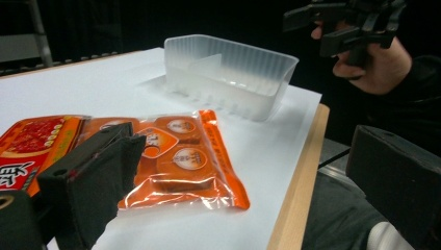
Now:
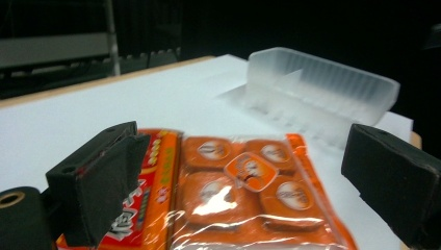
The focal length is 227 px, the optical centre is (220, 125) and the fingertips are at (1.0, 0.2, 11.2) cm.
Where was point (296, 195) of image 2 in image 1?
[192, 158]
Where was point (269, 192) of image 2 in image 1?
[166, 158]
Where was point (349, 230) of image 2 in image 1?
[242, 183]
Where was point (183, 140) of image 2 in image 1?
[86, 122]
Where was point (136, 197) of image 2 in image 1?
[22, 176]
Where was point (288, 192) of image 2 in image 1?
[184, 156]
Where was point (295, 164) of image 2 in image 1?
[201, 134]
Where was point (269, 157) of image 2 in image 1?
[174, 130]
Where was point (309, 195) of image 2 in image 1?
[204, 157]
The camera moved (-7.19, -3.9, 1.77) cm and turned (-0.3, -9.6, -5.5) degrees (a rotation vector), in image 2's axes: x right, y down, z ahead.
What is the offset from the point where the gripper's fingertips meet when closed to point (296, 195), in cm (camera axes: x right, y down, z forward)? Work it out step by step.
Match in image 1: (192, 158)
Lens distortion: small
Corrected for the turn = (192, 158) rotated by (0.3, 9.6, 5.5) degrees = (227, 156)
Parallax in x = 227 - 296 = -69 px
Pixels from centre = 227 - 220 = 7 px
Depth = (focal length * move right - pixels from centre * move ahead) / parallax = (227 * (-7.19) - 7 * 1.77) / (-69) = (-1632.13 - 12.39) / (-69) = -1644.52 / (-69) = 23.8 cm
Right of the camera = (x - centre x) * depth / focal length = (296 - 220) * 23.8 / 227 = 8.0 cm
Down from the camera = (y - centre y) * depth / focal length = (195 - 125) * 23.8 / 227 = 7.3 cm
From the fingertips = (right, down, depth) - fingertips = (8.0, 7.3, 23.8) - (1.0, 0.2, 11.2) = (7.0, 7.1, 12.6) cm
Between the fingers? no
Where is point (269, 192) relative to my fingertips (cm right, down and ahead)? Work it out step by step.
Match in image 1: (166, 158)
Lens distortion: small
Corrected for the turn = (166, 158) rotated by (0.3, 9.6, 5.5) degrees = (202, 153)
Parallax in x = 202 - 269 = -67 px
Pixels from centre = 202 - 220 = -18 px
Depth = (focal length * move right - pixels from centre * move ahead) / parallax = (227 * (-7.19) - (-18) * 1.77) / (-67) = (-1632.13 - (-31.86)) / (-67) = -1600.27 / (-67) = 23.9 cm
Right of the camera = (x - centre x) * depth / focal length = (269 - 220) * 23.9 / 227 = 5.2 cm
Down from the camera = (y - centre y) * depth / focal length = (192 - 125) * 23.9 / 227 = 7.1 cm
From the fingertips = (right, down, depth) - fingertips = (5.2, 7.1, 23.9) - (1.0, 0.2, 11.2) = (4.2, 6.9, 12.7) cm
Between the fingers? no
